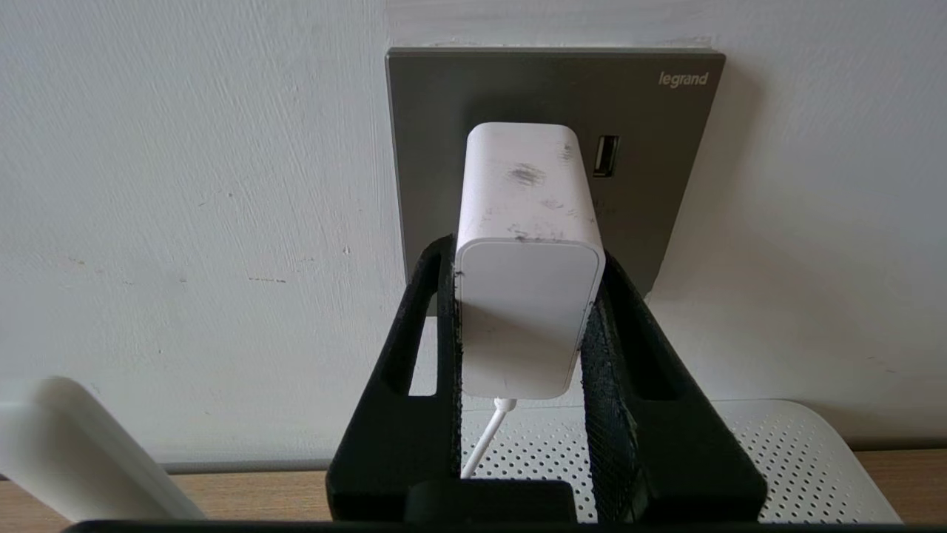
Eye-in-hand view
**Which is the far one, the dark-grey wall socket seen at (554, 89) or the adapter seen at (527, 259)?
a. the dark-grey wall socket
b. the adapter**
a

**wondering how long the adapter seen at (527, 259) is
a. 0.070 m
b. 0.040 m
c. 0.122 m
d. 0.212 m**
a

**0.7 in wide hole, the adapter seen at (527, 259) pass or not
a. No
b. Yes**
a

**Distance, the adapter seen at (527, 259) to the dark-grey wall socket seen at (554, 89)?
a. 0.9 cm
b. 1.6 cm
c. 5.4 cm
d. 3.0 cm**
c

